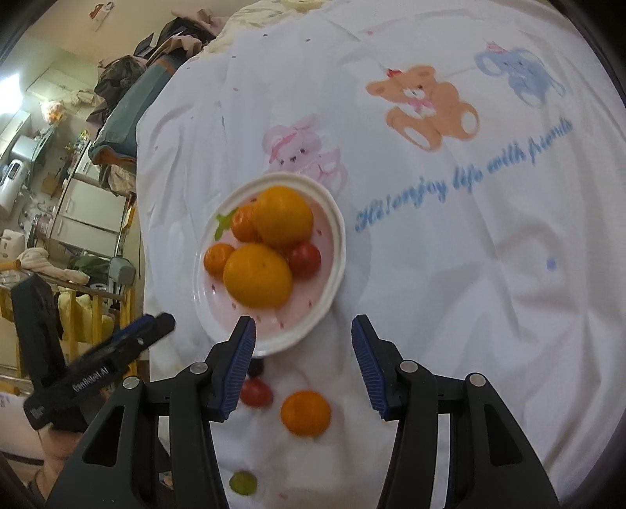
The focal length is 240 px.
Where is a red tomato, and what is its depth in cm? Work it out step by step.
Pixel: (305, 259)
Opposite edges: (298, 245), (312, 278)
Span in the image = √((312 - 298)² + (278 - 245)²) = 36 px
Physical span ≈ 3.2 cm
Depth = focal length × physical span / span in the image = 240 × 3.2 / 36 = 21.3 cm
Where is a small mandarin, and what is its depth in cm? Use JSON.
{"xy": [306, 412], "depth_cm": 17.0}
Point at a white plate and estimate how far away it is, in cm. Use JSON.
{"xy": [333, 219], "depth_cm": 21.4}
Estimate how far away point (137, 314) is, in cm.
138.2
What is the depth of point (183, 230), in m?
0.335
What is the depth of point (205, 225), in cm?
31.6
